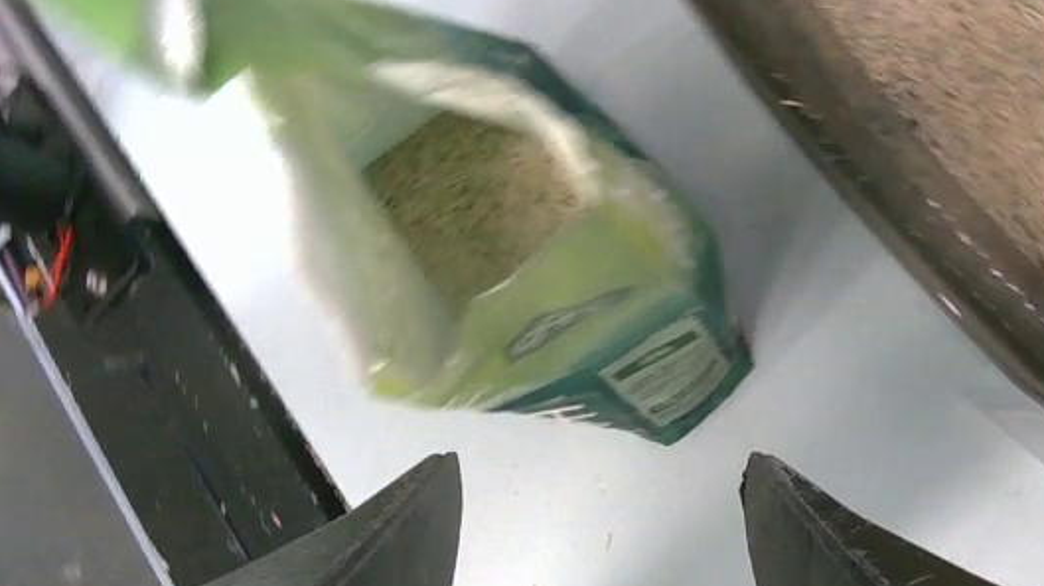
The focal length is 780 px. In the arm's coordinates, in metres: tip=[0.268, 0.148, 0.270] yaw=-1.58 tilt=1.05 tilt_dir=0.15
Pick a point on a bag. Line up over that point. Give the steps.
Bag: pixel (587, 328)
Going straight down, the gripper lands at: (750, 483)
Gap right in the image: about -0.027 m
Gap up in the image: about 0.046 m
Image right, in the arm's axes = (cos(yaw), sin(yaw)) = (cos(-1.58), sin(-1.58)) = (-0.009, -1.000)
Image up, in the arm's axes = (-sin(yaw), cos(yaw)) = (1.000, -0.009)
Move = gap right * image right + gap up * image up = -0.027 * (-0.009, -1.000) + 0.046 * (1.000, -0.009) = (0.046, 0.027) m
Target = tip + move = (0.268, 0.148) + (0.046, 0.027) = (0.314, 0.175) m
Distance to move = sqrt(0.046^2 + 0.027^2) = 0.053 m
Lined up to begin with (within 0.02 m)? 0.053 >= 0.02, so no
